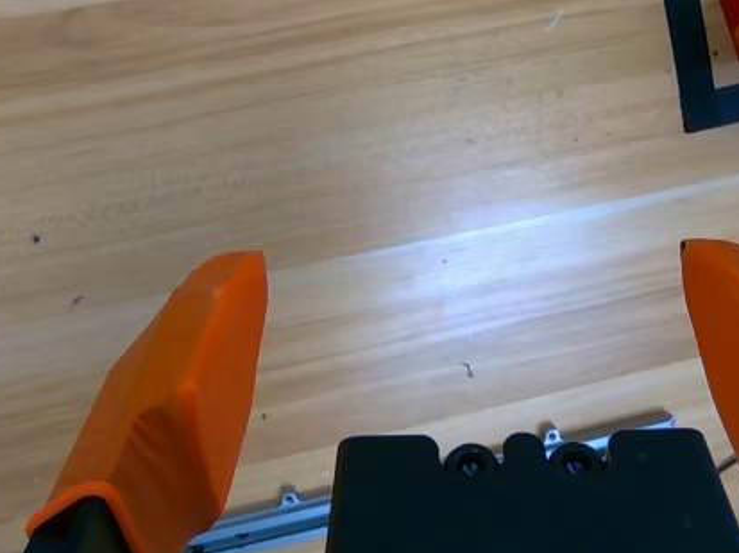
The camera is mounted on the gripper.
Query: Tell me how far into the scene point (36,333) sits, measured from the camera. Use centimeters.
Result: About 34.8 cm
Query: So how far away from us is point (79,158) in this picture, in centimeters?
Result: About 33.9 cm
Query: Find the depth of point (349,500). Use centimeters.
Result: About 7.6 cm
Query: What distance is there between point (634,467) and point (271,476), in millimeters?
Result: About 305 mm
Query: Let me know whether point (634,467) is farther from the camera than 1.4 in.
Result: Yes
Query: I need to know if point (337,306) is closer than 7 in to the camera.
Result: No
